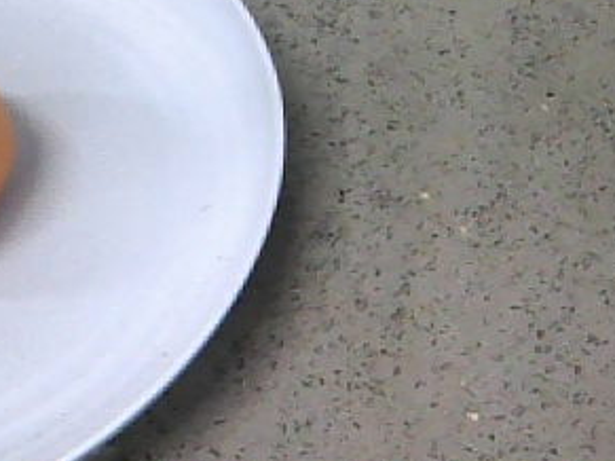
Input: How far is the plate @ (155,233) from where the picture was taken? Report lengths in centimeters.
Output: 31.7 centimeters
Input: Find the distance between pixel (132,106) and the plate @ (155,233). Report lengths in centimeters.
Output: 4.9 centimeters
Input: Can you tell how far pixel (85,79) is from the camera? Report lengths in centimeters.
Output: 35.1 centimeters
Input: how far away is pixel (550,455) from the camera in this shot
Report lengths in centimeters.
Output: 27.5 centimeters
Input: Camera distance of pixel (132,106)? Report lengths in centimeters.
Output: 34.2 centimeters
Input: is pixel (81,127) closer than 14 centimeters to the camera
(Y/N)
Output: N
